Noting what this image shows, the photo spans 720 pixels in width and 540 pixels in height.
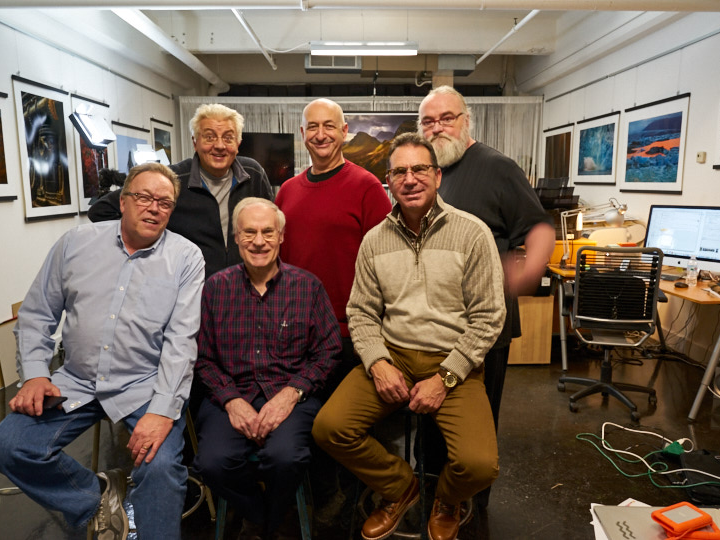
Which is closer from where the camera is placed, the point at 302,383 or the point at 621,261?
the point at 302,383

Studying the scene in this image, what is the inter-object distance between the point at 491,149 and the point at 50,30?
4.20 metres

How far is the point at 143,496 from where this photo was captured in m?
1.63

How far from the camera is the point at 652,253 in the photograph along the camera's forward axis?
3064mm

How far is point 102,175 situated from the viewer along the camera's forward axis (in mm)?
4297

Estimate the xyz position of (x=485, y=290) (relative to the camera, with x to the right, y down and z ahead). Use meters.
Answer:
(0.46, 0.07, 1.81)

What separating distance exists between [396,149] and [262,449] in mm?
1177

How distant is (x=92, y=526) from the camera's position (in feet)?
5.91

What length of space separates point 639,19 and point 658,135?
1.14 m

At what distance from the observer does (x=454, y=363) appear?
1778 mm

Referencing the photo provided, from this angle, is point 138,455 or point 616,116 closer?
point 138,455

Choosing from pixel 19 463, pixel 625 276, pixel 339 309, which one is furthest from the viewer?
pixel 625 276

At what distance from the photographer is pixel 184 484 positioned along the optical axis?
173 cm

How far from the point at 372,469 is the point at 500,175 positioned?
1228 millimetres

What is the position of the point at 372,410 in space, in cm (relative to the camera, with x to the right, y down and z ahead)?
(5, 52, 184)

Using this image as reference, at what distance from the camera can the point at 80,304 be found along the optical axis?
184cm

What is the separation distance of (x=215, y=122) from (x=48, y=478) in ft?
4.89

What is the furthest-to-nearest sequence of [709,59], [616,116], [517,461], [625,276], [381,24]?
[381,24] → [616,116] → [709,59] → [625,276] → [517,461]

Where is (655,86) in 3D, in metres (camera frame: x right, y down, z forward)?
(2.82, -1.75, 4.71)

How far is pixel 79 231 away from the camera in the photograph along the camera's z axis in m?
1.94

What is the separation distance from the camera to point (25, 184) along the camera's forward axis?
4.03 m

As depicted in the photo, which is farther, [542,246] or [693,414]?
[693,414]

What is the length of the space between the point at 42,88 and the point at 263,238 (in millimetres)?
3562
